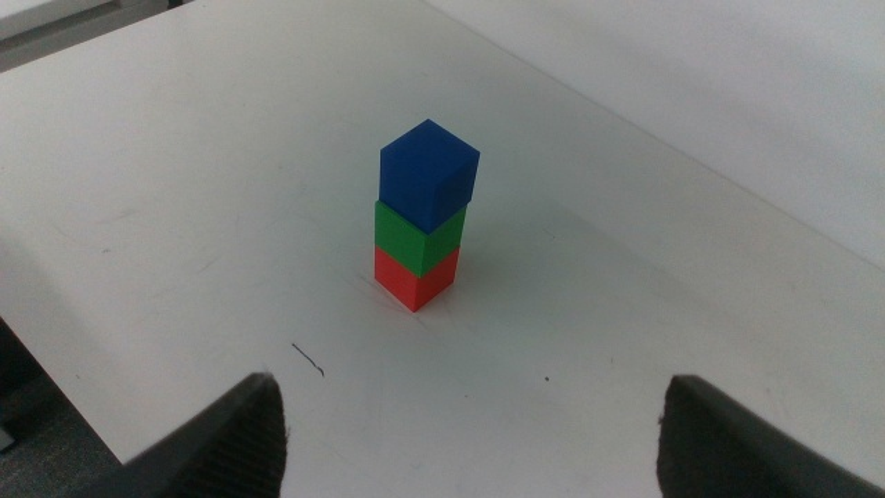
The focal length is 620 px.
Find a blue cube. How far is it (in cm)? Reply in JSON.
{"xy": [429, 161], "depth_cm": 41.6}
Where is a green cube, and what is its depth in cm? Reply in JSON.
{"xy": [416, 248], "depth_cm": 46.5}
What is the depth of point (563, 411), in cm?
48.6
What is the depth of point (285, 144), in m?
0.625
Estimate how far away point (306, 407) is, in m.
0.465
